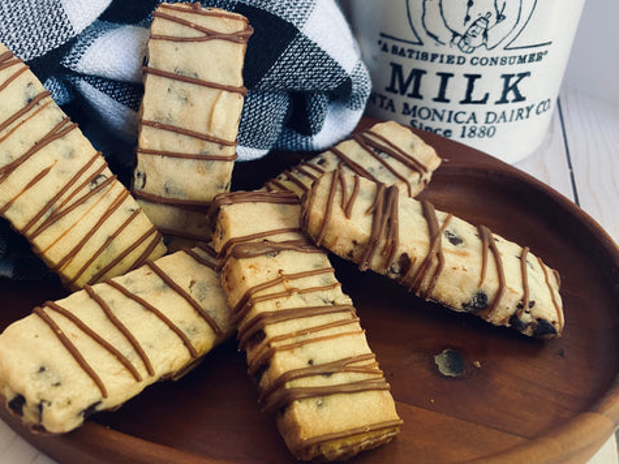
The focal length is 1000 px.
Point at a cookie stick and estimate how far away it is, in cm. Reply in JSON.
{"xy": [300, 331], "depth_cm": 29.0}
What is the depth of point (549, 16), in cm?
36.6
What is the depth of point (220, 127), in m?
0.329
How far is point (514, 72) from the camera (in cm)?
37.8
